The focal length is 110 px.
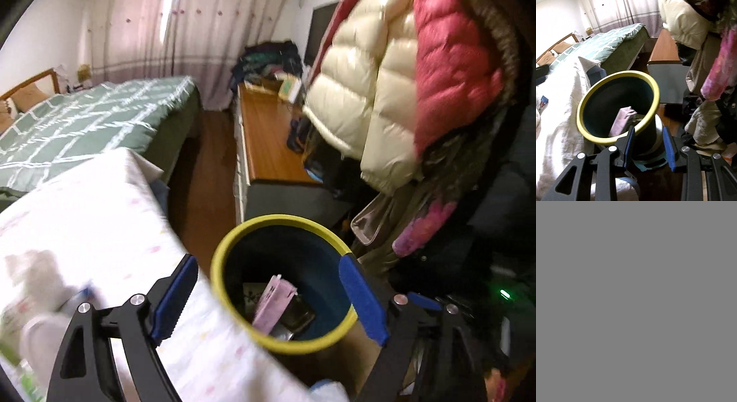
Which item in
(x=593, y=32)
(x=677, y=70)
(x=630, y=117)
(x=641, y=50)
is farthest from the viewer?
(x=593, y=32)

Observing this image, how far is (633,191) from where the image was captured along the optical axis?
0.184 metres

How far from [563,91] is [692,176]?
36.9cm

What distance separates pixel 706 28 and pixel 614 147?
0.791 feet

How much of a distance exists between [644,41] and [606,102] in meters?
1.746

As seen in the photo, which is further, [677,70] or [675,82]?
[675,82]

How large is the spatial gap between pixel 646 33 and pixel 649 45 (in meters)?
0.365

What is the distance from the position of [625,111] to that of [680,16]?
0.283m

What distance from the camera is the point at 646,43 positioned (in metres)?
2.065

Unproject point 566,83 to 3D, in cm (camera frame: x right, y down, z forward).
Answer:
(-25.0, -6.0, 30.8)

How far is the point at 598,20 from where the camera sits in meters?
2.355

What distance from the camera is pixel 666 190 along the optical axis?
21.59 inches

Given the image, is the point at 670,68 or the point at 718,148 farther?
the point at 670,68

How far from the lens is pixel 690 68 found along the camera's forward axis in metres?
0.258

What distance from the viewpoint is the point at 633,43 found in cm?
133.4

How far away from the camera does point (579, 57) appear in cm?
44.2

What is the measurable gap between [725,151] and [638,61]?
6.055ft

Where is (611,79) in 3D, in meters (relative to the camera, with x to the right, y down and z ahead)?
(-0.085, -0.069, 0.338)

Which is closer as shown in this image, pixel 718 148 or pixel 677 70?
pixel 718 148

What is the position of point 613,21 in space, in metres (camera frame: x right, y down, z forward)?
(-0.725, -2.255, 2.343)

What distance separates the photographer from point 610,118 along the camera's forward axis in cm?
36.7

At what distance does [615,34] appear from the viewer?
57.76 inches

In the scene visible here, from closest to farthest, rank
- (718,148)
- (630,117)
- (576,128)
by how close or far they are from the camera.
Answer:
(576,128) < (630,117) < (718,148)
